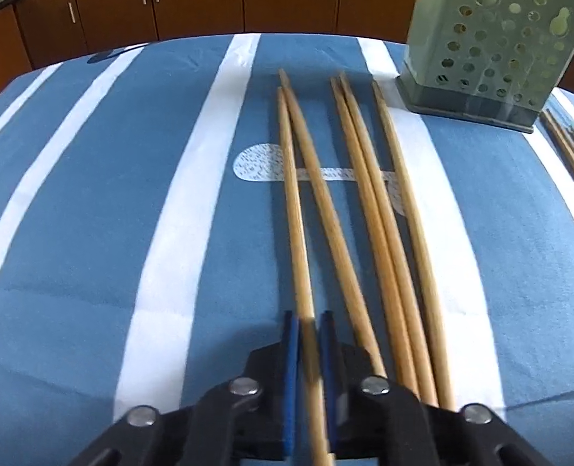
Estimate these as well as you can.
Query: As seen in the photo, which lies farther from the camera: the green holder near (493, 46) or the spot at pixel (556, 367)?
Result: green holder near (493, 46)
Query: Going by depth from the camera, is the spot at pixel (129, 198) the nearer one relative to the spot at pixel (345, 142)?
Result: Yes.
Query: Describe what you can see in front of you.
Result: Several thin wooden sticks lie on a blue and white striped cloth near a grey-green perforated container, with my dark gripper at the bottom and brown cabinets in the background.
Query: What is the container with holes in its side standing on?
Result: It is standing on a blue and white striped cloth.
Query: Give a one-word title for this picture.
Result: Sticks
